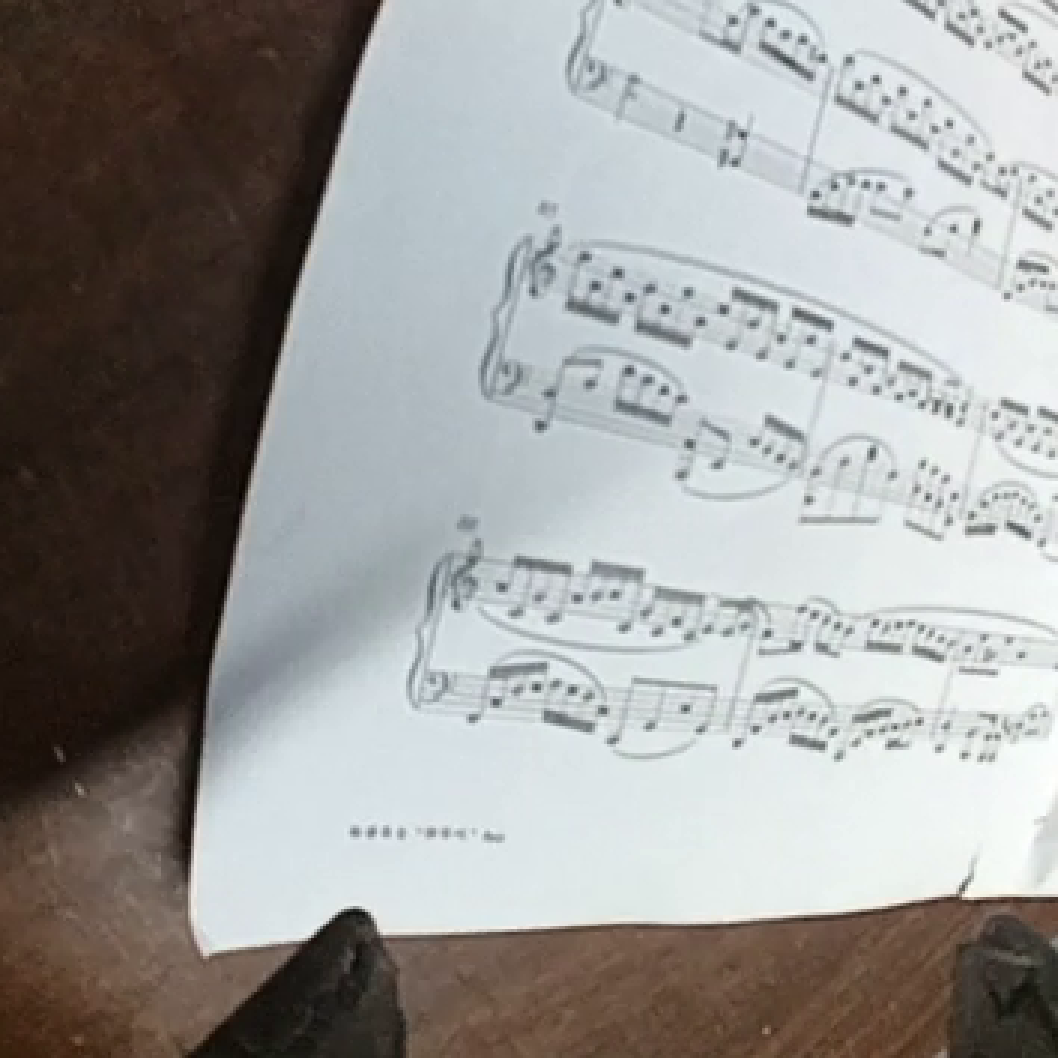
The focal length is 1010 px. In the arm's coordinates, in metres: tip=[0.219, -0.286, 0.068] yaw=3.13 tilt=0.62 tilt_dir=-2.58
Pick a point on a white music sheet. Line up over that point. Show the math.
White music sheet: at (787, 297)
Going straight down, the gripper lands at: (464, 760)
Offset right in the picture: about 0.057 m
Offset up in the picture: about 0.071 m
Picture right, in the arm's axes = (cos(yaw), sin(yaw)) = (cos(3.13), sin(3.13)) = (-1.000, 0.012)
Picture up, in the arm's axes = (-sin(yaw), cos(yaw)) = (-0.012, -1.000)
Move = offset right * picture right + offset up * picture up = 0.057 * (-1.000, 0.012) + 0.071 * (-0.012, -1.000) = (-0.058, -0.070) m
Goal = tip + move = (0.219, -0.286) + (-0.058, -0.070) = (0.161, -0.356) m
Distance to move = sqrt((-0.058)^2 + (-0.070)^2) = 0.091 m
Lined up before the move (within 0.02 m)? 0.091 >= 0.02, so no
